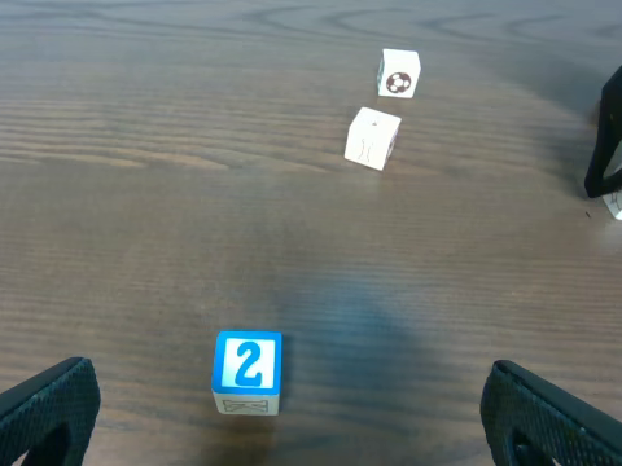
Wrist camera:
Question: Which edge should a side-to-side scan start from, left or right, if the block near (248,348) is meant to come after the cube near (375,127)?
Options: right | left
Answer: right

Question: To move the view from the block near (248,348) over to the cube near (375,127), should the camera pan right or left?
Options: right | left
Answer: right

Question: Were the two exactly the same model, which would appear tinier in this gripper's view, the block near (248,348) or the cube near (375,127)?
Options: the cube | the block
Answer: the cube

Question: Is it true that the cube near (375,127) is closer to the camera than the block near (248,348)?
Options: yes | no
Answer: no

